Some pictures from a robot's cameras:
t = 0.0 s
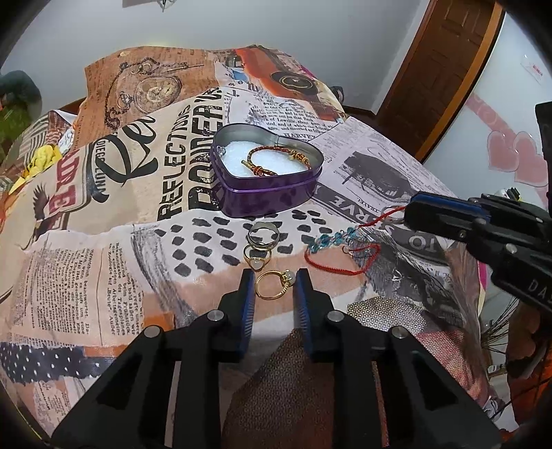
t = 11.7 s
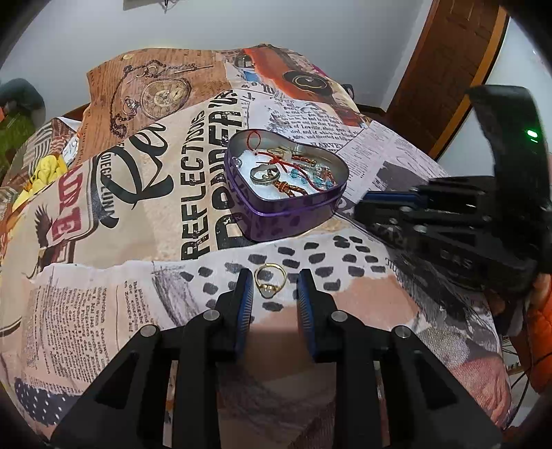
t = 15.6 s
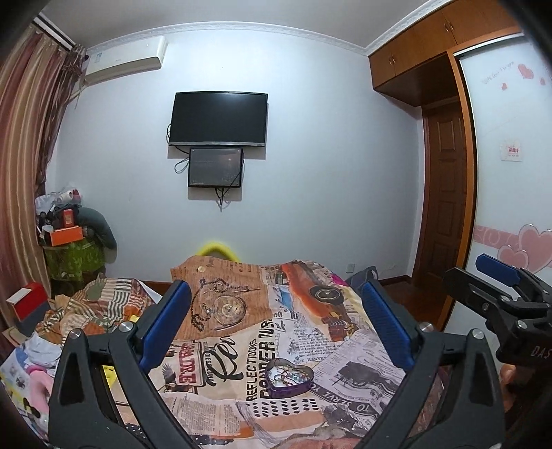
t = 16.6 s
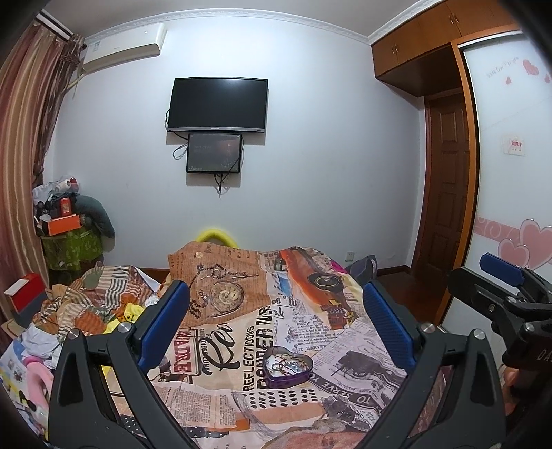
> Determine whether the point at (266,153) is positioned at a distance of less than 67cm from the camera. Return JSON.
{"answer": false}
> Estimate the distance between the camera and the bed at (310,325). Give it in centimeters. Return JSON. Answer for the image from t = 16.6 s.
{"answer_cm": 51.1}
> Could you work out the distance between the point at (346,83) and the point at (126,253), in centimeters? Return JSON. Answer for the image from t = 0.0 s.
{"answer_cm": 206.1}
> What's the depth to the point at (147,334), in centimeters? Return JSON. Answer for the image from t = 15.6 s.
{"answer_cm": 6.6}
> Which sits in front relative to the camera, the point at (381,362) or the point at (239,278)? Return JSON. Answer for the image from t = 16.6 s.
{"answer": "point at (381,362)"}
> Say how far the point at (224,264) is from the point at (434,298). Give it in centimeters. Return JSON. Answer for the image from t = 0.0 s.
{"answer_cm": 14.2}
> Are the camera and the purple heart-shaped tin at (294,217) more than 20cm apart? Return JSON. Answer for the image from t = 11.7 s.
{"answer": false}
